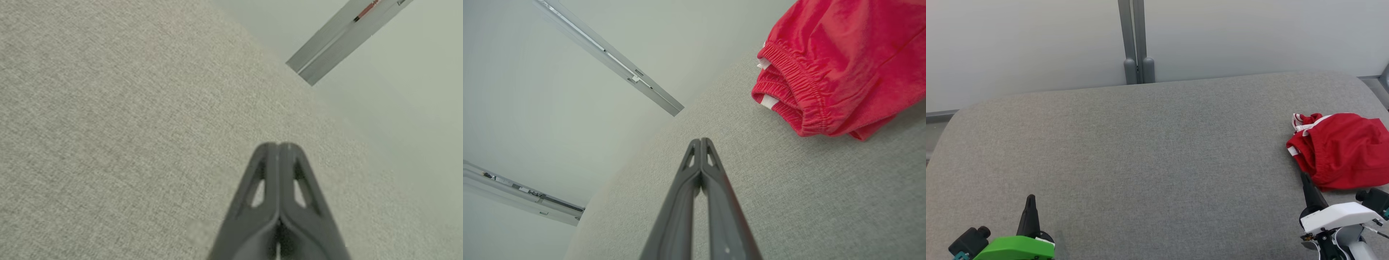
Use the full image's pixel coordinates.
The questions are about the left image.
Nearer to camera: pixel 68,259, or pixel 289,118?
Pixel 68,259.
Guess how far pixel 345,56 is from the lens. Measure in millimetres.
767 millimeters.
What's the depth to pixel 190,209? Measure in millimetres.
233 millimeters.
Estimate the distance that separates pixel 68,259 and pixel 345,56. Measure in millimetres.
685 millimeters.
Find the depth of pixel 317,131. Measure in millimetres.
392 millimeters.
